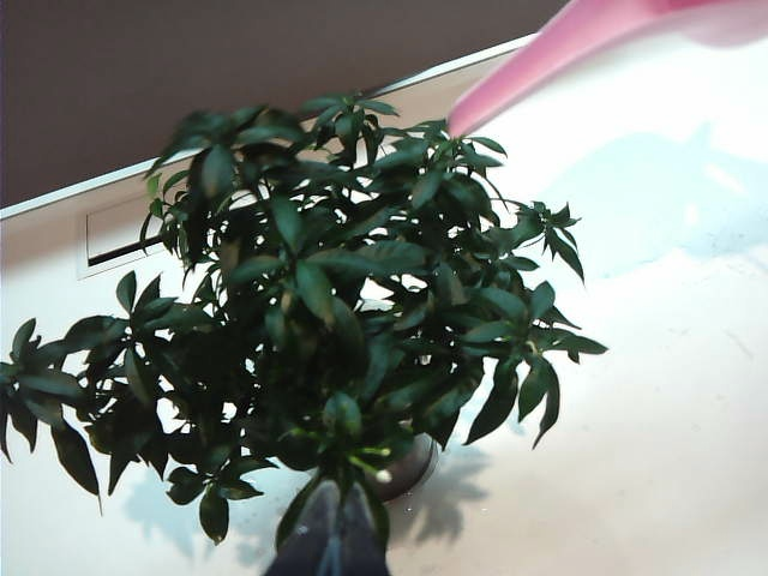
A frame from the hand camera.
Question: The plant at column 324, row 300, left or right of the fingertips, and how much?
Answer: left: 1.2 cm

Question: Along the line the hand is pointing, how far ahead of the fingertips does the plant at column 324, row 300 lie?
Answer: around 7.5 cm

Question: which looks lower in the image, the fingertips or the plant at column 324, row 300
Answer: the fingertips

